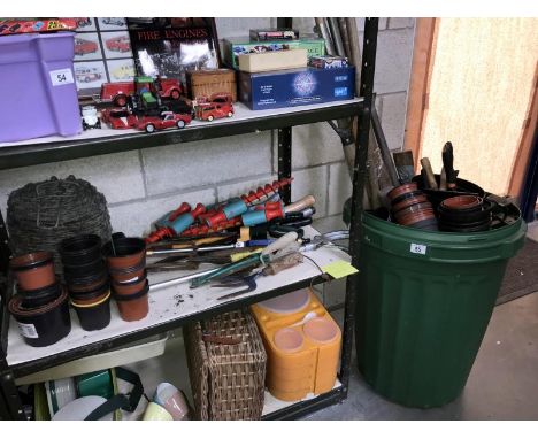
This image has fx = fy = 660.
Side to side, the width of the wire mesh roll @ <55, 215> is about 0.23 meters.
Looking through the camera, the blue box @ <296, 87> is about 1.57 meters away.
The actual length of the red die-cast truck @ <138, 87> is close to 0.19 meters.
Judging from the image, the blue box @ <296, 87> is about 0.27 meters long.
